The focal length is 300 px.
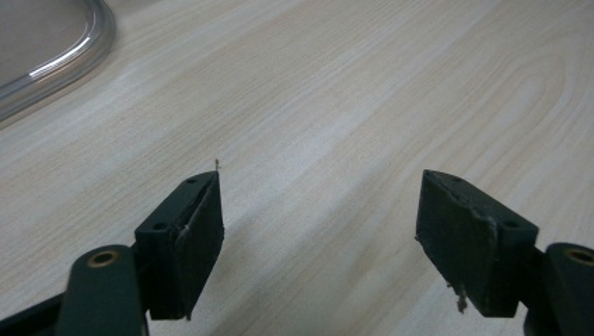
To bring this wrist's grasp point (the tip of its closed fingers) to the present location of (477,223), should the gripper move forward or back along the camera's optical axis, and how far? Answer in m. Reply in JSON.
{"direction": "back", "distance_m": 0.043}

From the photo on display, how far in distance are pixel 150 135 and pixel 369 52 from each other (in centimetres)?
12.0

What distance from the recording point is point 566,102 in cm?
16.1

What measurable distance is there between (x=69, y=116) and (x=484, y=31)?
22.9 centimetres

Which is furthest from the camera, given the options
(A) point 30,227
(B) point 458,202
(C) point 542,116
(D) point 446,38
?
(D) point 446,38

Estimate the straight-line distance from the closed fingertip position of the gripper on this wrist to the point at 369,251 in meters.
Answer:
0.031

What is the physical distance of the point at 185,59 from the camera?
155mm

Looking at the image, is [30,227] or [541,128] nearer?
[30,227]

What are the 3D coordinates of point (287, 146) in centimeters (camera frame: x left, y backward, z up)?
(0.3, -13.6, 0.9)

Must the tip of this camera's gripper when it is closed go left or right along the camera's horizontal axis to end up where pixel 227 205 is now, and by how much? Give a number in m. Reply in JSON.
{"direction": "left", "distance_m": 0.038}

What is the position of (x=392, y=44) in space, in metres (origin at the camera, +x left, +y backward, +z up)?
(-0.055, -0.171, 0.070)

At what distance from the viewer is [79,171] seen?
0.405 ft

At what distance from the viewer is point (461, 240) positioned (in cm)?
7.5

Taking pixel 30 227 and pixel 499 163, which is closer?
pixel 30 227

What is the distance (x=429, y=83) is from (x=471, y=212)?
10.8 centimetres

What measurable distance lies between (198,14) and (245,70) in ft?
0.165

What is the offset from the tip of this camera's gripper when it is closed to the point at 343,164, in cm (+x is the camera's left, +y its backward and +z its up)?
(-1.1, -2.1, 0.8)

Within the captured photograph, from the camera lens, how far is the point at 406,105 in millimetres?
152

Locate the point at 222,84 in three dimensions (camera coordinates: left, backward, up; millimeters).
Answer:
(36, -149, 41)

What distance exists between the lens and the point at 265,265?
11.2cm

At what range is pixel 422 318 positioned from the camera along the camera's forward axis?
0.349 ft

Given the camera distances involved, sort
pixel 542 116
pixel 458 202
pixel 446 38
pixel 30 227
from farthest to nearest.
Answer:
pixel 446 38
pixel 542 116
pixel 30 227
pixel 458 202

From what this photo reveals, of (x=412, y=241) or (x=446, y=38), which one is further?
(x=446, y=38)

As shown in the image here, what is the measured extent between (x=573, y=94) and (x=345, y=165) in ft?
0.455

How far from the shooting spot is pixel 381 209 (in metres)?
0.125

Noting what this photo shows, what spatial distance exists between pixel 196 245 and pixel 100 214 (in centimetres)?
6.7

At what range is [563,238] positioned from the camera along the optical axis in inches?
4.90
